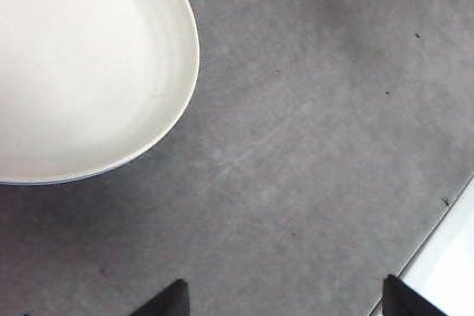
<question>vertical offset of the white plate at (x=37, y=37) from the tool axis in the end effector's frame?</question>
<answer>up by 1.6 in</answer>
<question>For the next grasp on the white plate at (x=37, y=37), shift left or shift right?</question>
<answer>left</answer>
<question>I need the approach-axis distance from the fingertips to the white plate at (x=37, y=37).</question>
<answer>8.2 in</answer>
